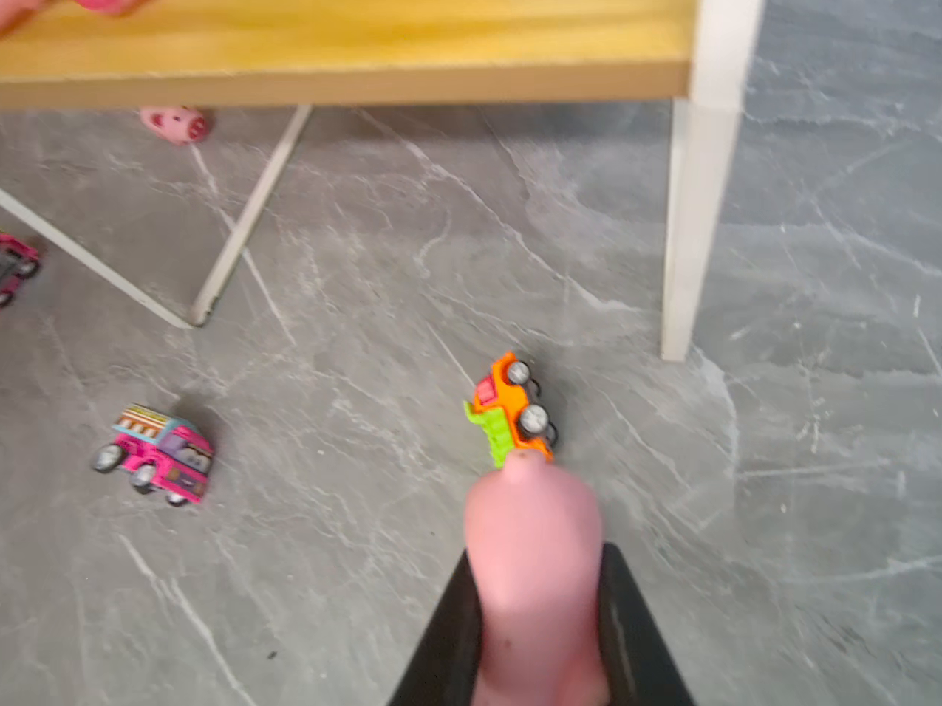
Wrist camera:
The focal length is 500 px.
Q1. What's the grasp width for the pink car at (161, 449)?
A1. 1.9in

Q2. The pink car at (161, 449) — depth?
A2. 9.4in

